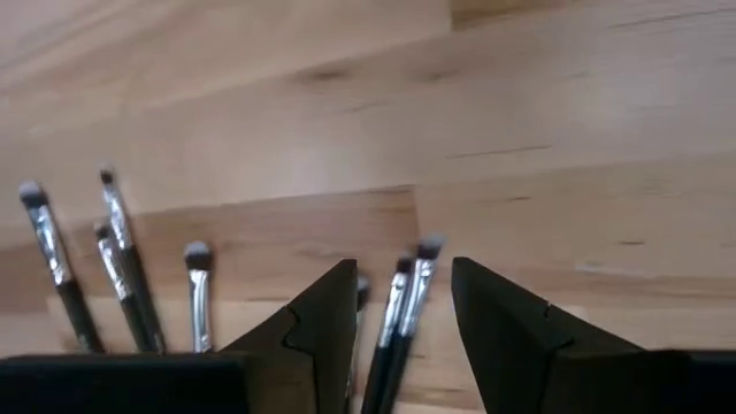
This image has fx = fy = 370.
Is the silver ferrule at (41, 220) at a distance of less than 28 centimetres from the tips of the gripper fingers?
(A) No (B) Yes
B
